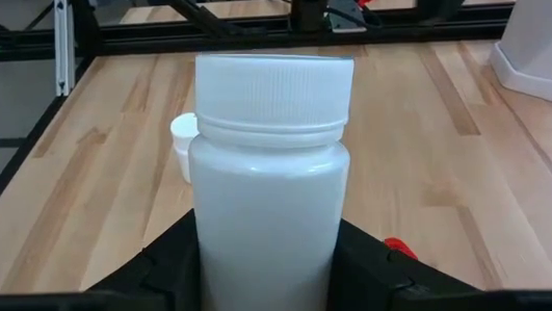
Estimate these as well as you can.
(1) Would the gripper, opening to 3.4 cm, be too small for the cap at (270,97)? Return a boolean.
Solution: false
(2) Assuming the bottle stays put, should the cap at (270,97) be carried down or up in the picture to reach it?
Solution: down
